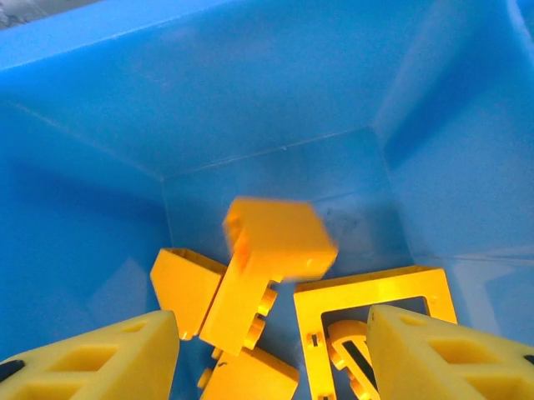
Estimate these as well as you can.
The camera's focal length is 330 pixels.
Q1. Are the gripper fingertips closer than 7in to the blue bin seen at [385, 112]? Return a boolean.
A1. true

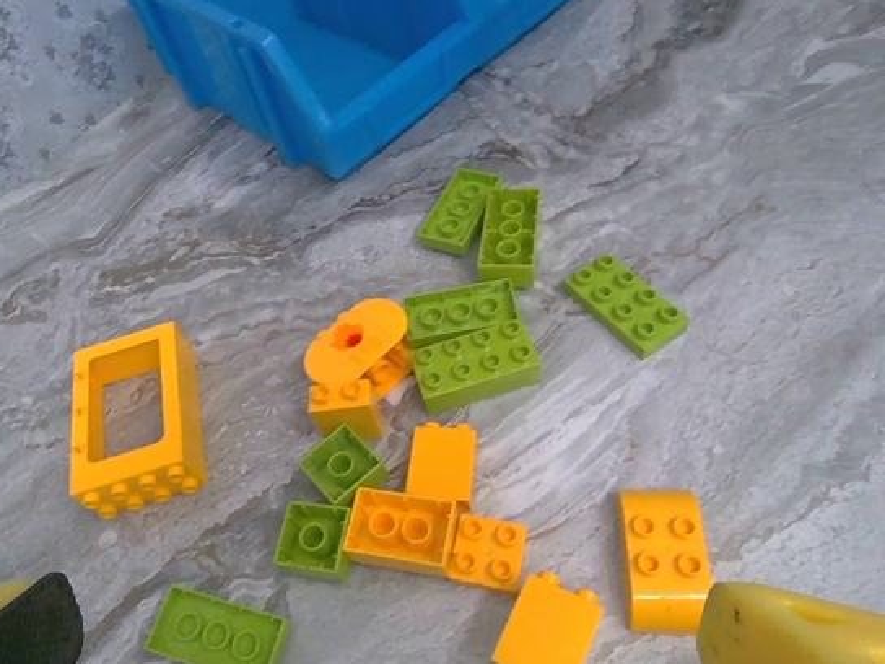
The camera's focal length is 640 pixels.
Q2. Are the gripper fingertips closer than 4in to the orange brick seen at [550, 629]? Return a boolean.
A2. false

